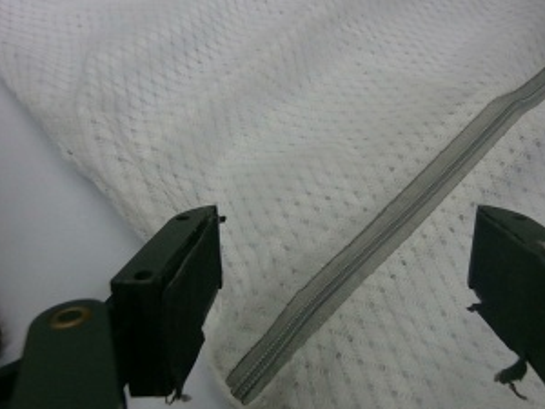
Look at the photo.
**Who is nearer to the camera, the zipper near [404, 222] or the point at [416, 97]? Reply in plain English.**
Checking the zipper near [404, 222] against the point at [416, 97], the one with less depth is the zipper near [404, 222].

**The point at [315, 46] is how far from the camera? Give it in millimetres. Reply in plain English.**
The depth of the point at [315, 46] is 202 millimetres.

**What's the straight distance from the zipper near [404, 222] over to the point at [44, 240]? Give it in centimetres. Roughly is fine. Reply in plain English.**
A string stretched from the zipper near [404, 222] to the point at [44, 240] would measure 13 centimetres.

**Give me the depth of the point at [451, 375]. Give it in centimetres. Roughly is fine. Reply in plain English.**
The distance from the camera to the point at [451, 375] is 12 centimetres.

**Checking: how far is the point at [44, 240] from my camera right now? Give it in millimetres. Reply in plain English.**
The distance between the lens and the point at [44, 240] is 151 millimetres.

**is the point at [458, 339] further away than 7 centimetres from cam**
Yes

